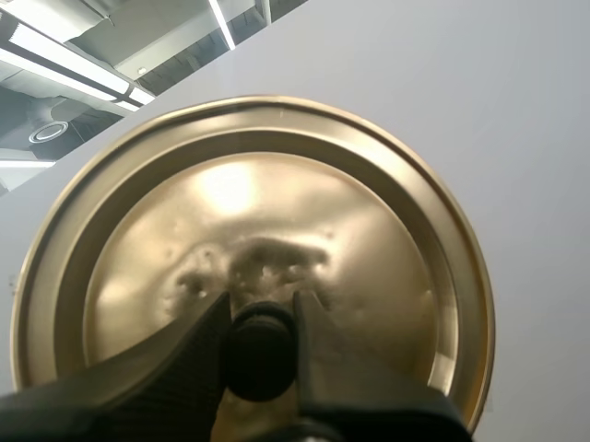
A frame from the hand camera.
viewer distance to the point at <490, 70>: 14.4 in
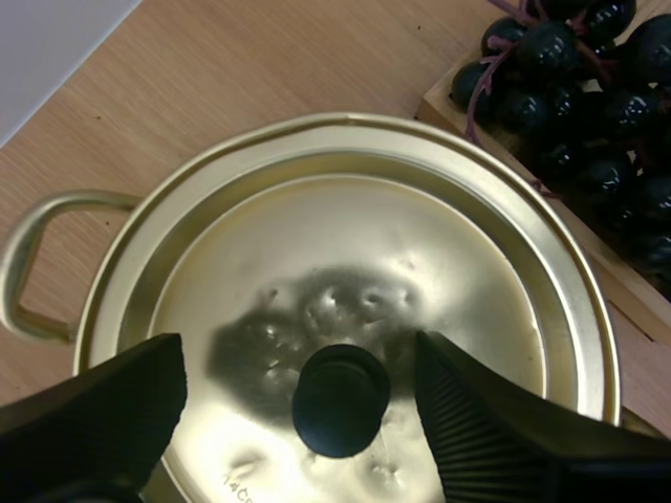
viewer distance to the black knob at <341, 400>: 4.0 in
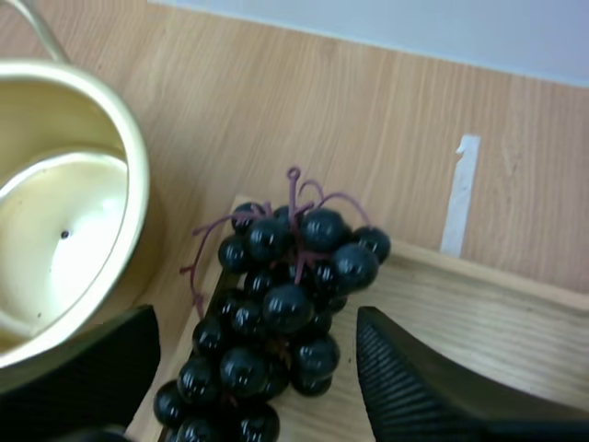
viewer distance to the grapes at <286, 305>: 5.7 in
